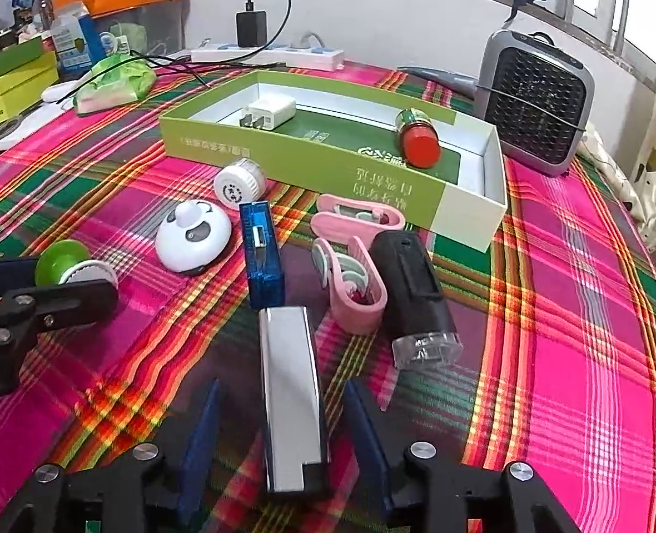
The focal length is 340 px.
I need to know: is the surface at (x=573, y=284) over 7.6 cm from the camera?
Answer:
yes
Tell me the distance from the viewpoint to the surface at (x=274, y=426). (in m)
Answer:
around 0.102 m
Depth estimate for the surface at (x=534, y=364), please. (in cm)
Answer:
around 14.2 cm
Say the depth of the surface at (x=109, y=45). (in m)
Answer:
around 0.497 m
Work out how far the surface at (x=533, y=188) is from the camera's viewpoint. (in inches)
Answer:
around 10.3 in
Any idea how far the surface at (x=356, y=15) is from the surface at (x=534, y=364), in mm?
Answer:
around 687 mm
